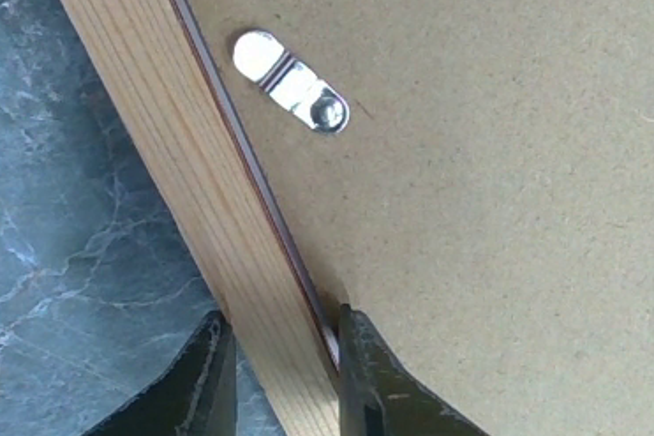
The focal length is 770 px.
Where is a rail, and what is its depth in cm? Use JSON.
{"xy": [140, 36], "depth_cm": 11.9}
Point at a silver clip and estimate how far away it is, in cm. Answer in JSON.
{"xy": [289, 83], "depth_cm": 13.6}
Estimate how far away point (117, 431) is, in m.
0.087
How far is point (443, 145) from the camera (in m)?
0.146
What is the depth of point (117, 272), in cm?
15.0
